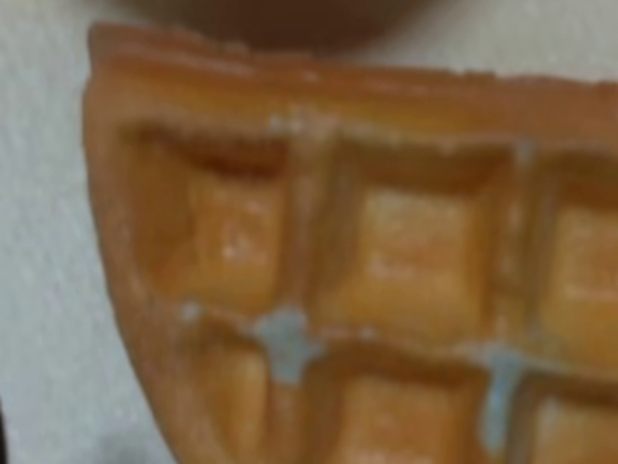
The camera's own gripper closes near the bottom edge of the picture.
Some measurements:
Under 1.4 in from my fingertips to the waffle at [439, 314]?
yes

